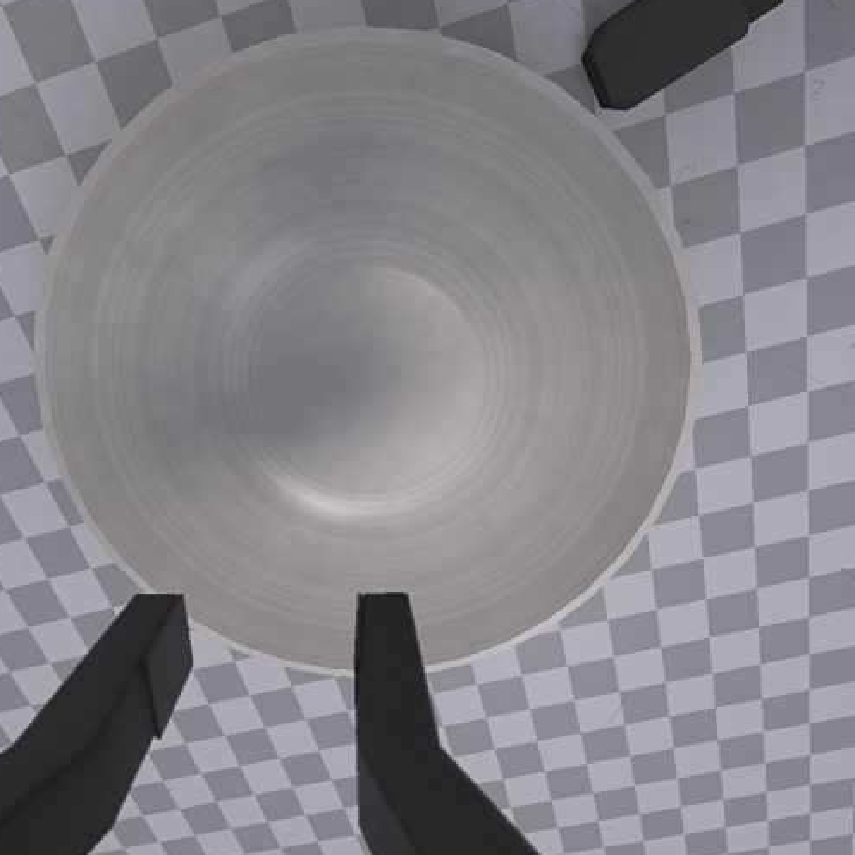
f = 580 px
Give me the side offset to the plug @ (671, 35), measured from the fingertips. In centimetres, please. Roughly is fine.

It's 10 centimetres to the right.

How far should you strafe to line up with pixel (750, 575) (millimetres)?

Close to 169 millimetres to the right.

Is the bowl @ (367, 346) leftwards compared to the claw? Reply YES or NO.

NO

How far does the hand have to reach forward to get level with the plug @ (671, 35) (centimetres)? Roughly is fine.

I'd say 12 centimetres.

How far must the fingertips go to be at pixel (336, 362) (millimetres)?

Roughly 132 millimetres.

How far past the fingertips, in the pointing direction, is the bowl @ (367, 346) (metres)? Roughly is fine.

Around 0.13 metres to go.

